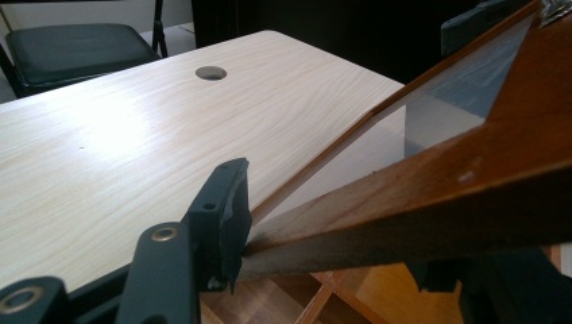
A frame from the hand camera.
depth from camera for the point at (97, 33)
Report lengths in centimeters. approximately 104.5 centimeters
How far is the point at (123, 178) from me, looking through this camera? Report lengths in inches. approximately 11.5 inches
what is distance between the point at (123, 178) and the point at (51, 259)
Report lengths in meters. approximately 0.091 meters
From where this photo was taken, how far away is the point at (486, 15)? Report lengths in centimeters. approximately 23.6 centimeters
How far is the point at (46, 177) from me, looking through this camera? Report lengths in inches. approximately 11.0 inches
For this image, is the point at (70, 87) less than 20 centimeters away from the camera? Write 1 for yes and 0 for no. 0
